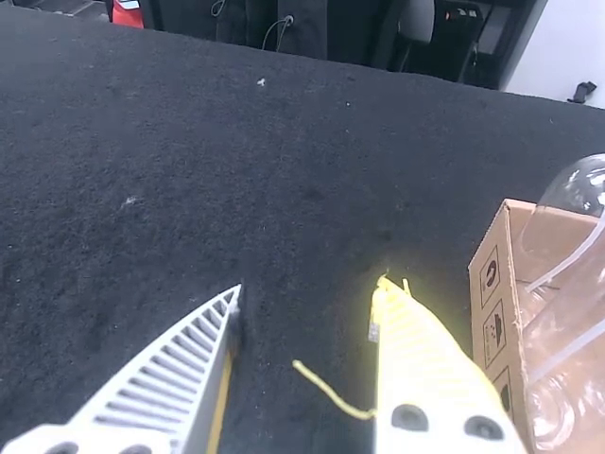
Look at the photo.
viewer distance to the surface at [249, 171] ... 33.7 cm
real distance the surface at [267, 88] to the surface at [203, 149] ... 11.8 cm
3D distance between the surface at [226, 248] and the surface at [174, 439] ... 20.7 cm
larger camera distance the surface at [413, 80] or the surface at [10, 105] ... the surface at [413, 80]
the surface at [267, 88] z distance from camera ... 43.2 cm
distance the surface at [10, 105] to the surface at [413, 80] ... 39.4 cm
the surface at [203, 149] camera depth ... 35.4 cm
